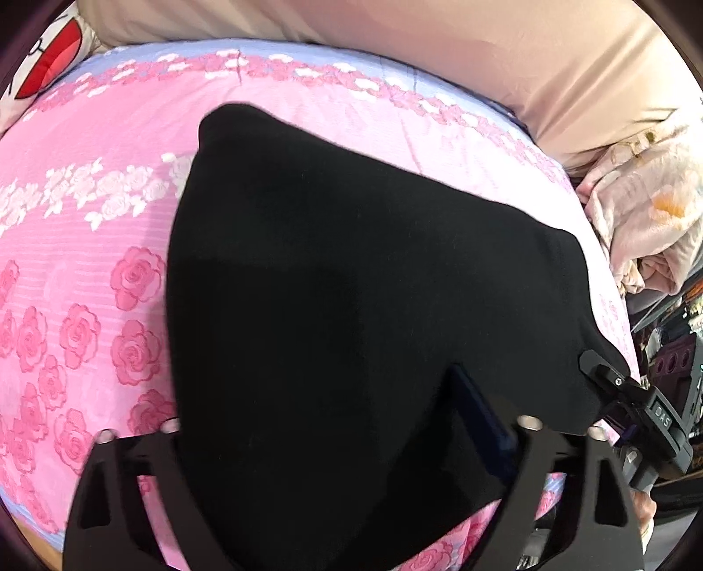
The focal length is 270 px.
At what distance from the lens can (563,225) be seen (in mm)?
341

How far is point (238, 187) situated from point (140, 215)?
70 millimetres

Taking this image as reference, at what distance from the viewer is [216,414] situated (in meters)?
0.086

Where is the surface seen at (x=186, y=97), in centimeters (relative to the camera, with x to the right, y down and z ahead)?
(-17.3, -20.5, 18.6)

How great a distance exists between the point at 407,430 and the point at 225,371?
8.2 cm

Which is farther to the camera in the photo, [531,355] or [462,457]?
[531,355]

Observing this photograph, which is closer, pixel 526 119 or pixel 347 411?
pixel 347 411

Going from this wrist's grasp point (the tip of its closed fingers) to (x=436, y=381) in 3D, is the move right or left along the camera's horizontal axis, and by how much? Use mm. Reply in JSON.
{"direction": "right", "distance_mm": 41}

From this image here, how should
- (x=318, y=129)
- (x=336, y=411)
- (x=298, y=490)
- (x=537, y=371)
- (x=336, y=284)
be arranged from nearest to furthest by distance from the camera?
(x=298, y=490) → (x=336, y=411) → (x=336, y=284) → (x=537, y=371) → (x=318, y=129)

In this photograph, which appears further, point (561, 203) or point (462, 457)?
point (561, 203)

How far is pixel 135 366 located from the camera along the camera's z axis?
0.096m

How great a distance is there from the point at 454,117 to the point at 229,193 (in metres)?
0.392

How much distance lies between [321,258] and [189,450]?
0.344 feet

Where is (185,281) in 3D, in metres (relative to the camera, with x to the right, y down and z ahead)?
(-0.075, -0.006, 0.106)

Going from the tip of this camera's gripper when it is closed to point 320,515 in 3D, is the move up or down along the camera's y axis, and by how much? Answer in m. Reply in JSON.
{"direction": "down", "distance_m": 0.052}

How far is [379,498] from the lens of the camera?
0.306 ft

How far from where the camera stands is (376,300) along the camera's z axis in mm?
134

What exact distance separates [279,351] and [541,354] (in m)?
0.181

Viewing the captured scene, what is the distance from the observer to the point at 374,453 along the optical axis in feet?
0.334

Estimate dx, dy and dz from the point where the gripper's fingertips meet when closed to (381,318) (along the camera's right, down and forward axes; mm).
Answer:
(14, -24, 1)

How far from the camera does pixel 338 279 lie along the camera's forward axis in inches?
5.18

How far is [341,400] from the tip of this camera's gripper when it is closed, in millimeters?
25

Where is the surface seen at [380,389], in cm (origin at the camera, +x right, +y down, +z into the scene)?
(1.2, 4.2, 11.5)

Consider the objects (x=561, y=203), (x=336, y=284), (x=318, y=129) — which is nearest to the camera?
(x=336, y=284)

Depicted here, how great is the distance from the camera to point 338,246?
0.140 m

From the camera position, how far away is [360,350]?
0.120m

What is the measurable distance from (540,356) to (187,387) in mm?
215
